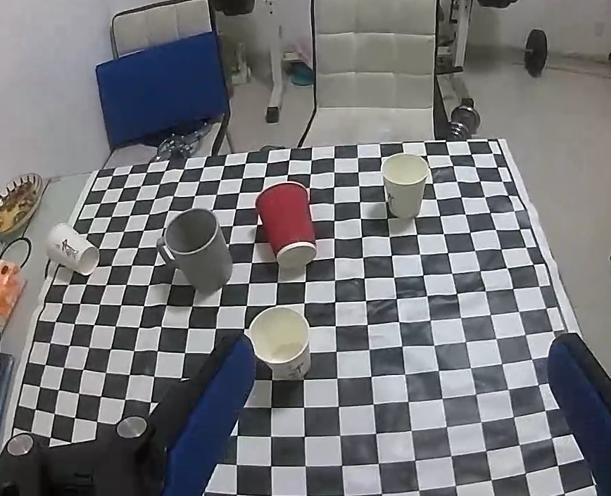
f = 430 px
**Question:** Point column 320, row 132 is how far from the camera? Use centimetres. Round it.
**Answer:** It's roughly 137 cm from the lens.

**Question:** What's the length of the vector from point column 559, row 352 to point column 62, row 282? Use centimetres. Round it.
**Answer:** Estimated: 81 cm.

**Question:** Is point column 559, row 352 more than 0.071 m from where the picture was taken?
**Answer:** Yes

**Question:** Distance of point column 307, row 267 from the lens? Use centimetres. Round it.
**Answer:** Looks like 67 cm.

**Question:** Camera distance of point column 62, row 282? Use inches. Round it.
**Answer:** About 28 in from the camera.

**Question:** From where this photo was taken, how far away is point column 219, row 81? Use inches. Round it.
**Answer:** About 56 in from the camera.

